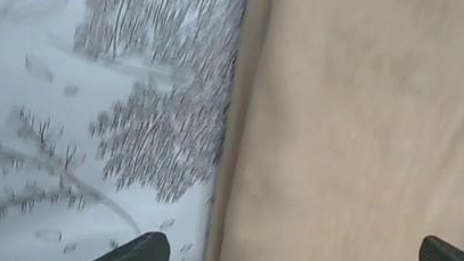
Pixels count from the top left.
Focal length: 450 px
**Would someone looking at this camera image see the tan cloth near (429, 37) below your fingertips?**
No.

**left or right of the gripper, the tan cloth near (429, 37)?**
Going by the photo, right.

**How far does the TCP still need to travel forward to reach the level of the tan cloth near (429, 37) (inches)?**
Close to 4.8 inches.

